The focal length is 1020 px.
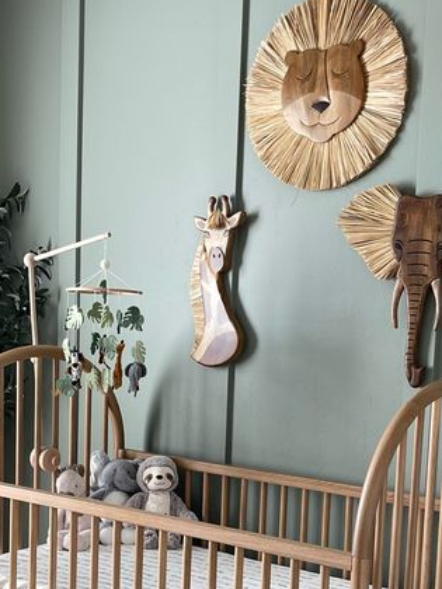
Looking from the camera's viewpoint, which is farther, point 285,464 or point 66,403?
point 66,403

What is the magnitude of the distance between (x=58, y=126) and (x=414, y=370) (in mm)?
1487

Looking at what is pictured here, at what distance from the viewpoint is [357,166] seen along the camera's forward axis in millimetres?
2586

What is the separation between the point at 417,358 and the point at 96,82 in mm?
1384

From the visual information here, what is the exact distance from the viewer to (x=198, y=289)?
2.89 m

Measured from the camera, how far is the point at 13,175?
344 cm

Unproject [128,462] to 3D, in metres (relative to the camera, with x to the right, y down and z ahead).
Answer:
(-0.25, 0.46, 2.76)

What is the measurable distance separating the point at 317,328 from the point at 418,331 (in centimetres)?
31

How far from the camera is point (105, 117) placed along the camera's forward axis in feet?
10.4

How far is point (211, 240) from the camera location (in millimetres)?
2845

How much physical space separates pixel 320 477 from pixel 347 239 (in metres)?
0.61

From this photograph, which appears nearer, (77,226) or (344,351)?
(344,351)

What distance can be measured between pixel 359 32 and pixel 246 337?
819 mm

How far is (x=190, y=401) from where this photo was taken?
9.60 feet

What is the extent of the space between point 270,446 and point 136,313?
52 cm

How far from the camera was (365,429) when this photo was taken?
2.55m

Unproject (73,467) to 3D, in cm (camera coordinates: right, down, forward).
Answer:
(-41, 49, 283)

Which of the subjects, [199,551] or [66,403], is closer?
[199,551]

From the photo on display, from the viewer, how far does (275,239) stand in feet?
9.02

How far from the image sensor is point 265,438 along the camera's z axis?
2.75 metres

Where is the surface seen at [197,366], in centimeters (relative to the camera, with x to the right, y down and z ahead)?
(-7, 21, 291)
